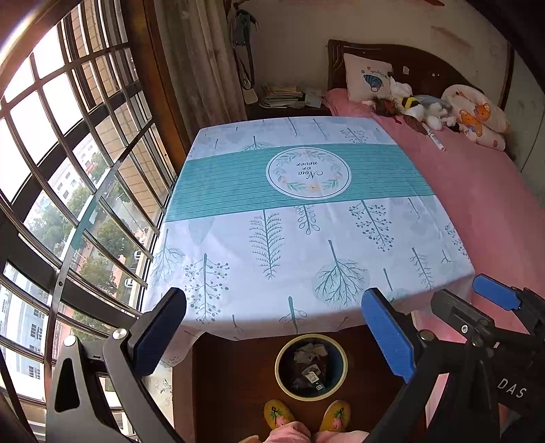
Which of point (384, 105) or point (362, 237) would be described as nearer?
point (362, 237)

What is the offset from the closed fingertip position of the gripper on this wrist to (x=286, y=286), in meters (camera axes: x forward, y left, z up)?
(0.189, -0.024, -0.052)

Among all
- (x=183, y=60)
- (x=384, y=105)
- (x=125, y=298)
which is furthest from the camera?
(x=384, y=105)

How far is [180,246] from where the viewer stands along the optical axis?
0.380m

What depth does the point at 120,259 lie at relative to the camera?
0.539 metres

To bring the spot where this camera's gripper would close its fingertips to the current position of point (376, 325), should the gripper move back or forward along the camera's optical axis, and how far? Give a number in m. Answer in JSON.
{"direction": "back", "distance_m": 0.043}

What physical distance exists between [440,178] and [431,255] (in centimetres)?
57.1

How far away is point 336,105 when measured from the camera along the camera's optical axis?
110.5 centimetres

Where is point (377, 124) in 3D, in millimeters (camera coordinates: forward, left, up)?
(633, -391, 392)

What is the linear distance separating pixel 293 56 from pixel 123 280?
1629 mm

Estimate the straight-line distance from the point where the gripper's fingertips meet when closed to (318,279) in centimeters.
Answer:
21.0

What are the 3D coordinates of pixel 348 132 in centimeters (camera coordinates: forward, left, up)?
(58.9, -24.6, 31.2)

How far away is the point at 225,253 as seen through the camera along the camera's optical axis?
365 millimetres

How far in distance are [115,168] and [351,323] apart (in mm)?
746

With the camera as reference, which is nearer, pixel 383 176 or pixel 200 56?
pixel 383 176

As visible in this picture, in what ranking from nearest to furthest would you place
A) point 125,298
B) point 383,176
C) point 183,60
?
point 383,176 < point 125,298 < point 183,60

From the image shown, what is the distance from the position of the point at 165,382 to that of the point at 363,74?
1856mm

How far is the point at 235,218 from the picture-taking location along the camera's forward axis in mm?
409

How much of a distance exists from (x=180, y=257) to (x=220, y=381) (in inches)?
28.74

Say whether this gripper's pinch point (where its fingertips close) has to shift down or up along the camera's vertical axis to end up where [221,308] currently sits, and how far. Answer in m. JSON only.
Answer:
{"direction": "down", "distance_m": 0.087}

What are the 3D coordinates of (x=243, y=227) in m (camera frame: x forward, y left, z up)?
(0.395, 0.054, 0.006)

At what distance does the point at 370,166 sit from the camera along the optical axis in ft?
1.577

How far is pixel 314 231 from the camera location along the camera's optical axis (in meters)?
0.376

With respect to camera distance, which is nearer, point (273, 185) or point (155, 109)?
point (273, 185)

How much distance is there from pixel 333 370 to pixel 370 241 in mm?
580

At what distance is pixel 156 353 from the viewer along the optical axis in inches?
2.86

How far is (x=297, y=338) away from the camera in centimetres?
62.6
